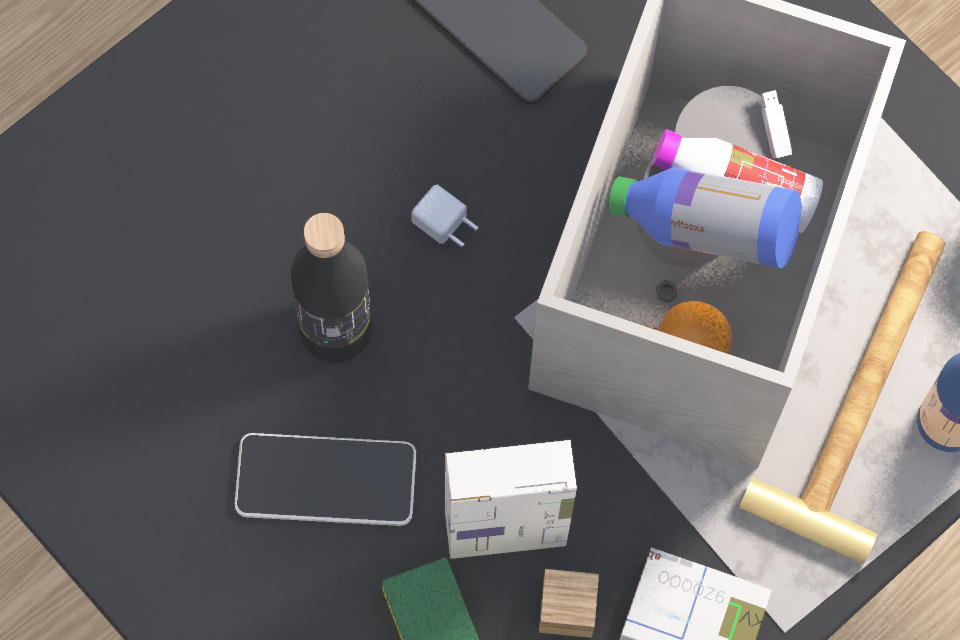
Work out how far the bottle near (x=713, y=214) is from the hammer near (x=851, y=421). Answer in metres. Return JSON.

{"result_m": 0.25}

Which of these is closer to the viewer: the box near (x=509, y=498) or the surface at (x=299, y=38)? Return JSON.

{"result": "box near (x=509, y=498)"}

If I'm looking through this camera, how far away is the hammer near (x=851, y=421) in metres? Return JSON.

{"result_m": 2.15}

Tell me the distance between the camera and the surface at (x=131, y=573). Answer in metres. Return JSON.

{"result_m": 2.13}

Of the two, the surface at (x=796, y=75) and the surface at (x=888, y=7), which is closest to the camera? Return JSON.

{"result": "surface at (x=796, y=75)"}

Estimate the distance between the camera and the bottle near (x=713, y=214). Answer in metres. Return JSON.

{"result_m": 2.02}

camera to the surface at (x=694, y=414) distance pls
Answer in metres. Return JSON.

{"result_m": 2.09}

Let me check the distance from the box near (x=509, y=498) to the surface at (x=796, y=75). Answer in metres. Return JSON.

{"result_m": 0.44}

